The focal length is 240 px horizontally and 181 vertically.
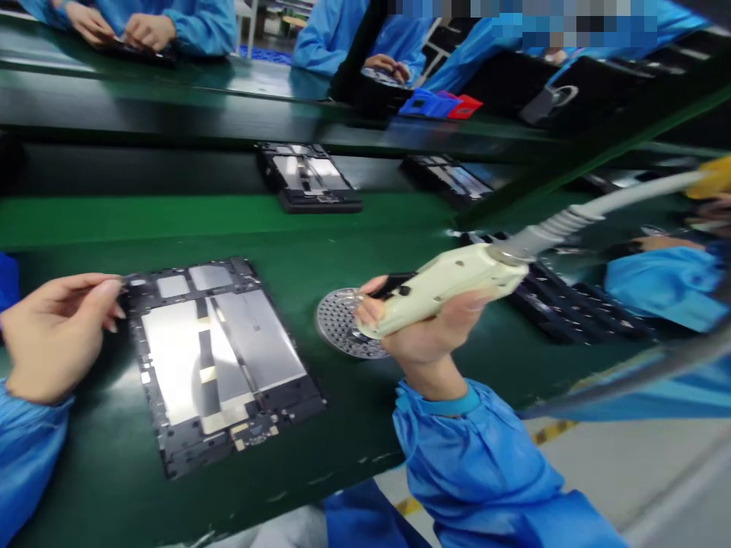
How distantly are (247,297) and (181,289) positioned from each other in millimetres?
77

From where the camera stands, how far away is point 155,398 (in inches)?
6.26

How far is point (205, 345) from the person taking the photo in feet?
0.672

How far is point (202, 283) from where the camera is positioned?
23.3 cm

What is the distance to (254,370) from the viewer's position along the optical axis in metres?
0.214

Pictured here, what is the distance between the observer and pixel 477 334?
41.7 cm

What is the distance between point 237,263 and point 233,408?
202 millimetres

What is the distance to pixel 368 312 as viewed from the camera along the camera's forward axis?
0.232m

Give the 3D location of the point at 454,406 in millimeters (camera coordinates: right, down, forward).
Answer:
(68, 152, 250)

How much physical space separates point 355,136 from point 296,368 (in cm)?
96.7

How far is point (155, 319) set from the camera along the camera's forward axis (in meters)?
0.189

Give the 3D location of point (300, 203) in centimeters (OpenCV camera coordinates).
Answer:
(-11.1, -16.5, 41.1)

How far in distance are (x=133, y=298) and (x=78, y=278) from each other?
0.066 metres

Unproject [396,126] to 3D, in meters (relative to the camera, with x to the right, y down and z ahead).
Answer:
(0.086, -0.665, 0.917)

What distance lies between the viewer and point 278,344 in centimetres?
24.2

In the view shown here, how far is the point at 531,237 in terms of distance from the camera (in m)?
0.157

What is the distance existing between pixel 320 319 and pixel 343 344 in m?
0.046

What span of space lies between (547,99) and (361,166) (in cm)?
113.4
